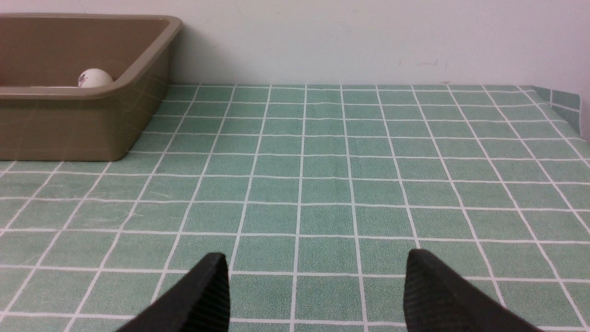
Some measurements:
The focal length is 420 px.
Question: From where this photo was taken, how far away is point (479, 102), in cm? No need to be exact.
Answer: about 52 cm

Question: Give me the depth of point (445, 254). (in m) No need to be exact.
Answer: about 0.32 m

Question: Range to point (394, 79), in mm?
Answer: about 550 mm

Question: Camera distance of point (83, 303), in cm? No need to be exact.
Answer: about 28 cm

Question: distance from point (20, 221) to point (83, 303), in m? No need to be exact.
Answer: about 0.12 m

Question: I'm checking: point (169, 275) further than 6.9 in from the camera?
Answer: yep

